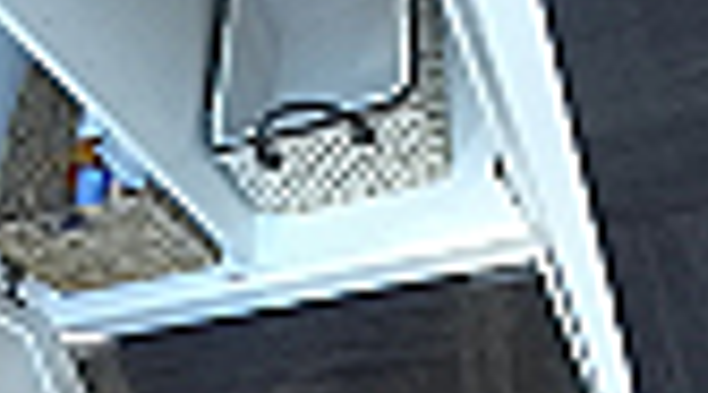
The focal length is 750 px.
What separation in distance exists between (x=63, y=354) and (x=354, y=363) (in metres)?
0.47

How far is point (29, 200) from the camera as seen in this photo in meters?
1.14

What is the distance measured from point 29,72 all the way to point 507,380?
0.95 metres

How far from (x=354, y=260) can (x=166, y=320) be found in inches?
13.85

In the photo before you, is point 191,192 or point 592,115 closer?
point 191,192

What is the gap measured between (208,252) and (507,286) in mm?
418

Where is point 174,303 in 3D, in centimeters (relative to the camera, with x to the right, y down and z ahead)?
(-27.6, 16.4, 111.9)

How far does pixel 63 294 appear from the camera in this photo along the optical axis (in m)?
1.15

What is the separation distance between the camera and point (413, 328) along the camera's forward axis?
106.3cm

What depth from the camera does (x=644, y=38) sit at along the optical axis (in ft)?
3.85

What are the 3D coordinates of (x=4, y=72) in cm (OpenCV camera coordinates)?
(-59.7, -21.4, 123.6)

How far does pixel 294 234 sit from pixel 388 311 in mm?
178

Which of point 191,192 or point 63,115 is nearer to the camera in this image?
point 191,192

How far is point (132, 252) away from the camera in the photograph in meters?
1.05

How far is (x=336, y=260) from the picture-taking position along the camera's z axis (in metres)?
1.06

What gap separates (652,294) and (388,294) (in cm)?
34.5

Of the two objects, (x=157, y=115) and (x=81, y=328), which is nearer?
(x=157, y=115)

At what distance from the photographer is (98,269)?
1079 mm

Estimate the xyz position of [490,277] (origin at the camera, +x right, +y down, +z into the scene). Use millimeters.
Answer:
(187, 115, 1064)

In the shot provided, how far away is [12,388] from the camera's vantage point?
2.948 ft

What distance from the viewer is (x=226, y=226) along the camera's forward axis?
1.01 metres
